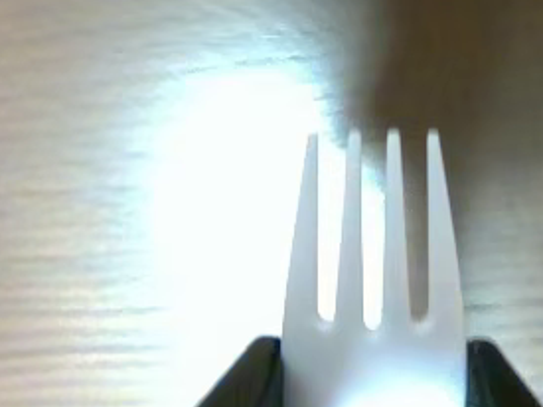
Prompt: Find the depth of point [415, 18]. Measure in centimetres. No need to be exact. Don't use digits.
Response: Eleven centimetres

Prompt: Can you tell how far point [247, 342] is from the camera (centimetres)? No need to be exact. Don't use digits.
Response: Fifteen centimetres

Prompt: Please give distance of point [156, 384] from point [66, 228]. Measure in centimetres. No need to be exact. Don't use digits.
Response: Five centimetres

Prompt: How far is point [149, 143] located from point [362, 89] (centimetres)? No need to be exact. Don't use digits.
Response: Four centimetres

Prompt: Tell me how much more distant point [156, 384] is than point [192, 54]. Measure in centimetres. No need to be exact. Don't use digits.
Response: Five centimetres

